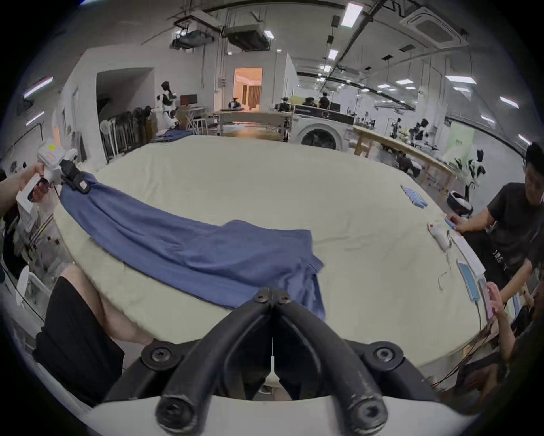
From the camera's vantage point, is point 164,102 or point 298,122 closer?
point 298,122

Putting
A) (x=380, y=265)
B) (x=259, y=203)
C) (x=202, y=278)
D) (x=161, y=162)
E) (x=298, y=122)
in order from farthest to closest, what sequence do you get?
1. (x=298, y=122)
2. (x=161, y=162)
3. (x=259, y=203)
4. (x=380, y=265)
5. (x=202, y=278)

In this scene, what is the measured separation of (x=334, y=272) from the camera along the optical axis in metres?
0.263

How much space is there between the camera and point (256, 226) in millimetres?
324

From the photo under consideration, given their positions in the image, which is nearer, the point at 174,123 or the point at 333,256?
the point at 333,256

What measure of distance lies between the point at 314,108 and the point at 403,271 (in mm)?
1463

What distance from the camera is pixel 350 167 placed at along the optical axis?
0.740 metres

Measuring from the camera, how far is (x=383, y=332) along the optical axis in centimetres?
17.0

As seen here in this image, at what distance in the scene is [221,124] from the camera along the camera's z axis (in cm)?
166.8

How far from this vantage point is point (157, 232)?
0.284 m

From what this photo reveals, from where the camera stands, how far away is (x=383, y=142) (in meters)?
1.241

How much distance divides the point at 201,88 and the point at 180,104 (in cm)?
130.6

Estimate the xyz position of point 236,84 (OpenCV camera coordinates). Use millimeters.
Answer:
(-1384, -5242, 4816)

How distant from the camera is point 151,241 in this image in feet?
0.858

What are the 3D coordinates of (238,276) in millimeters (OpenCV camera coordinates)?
(-51, 91, 236)

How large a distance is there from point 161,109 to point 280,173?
394.2cm

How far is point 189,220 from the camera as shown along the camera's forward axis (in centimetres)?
32.4

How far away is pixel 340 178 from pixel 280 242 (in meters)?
0.451

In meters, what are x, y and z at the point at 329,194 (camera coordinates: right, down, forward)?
(0.181, -0.073, 0.480)

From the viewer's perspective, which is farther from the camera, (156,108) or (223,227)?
(156,108)

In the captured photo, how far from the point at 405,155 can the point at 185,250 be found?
4740mm

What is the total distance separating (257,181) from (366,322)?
0.463m

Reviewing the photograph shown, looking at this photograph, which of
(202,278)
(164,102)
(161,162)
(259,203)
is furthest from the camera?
(164,102)
